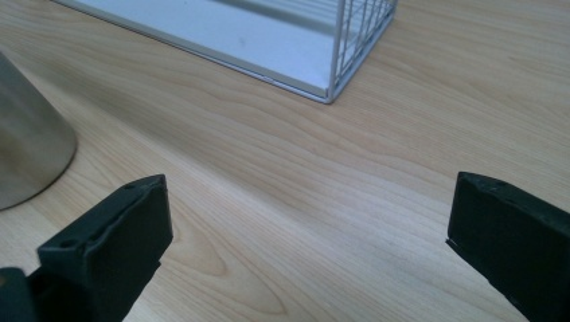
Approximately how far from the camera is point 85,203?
0.205m
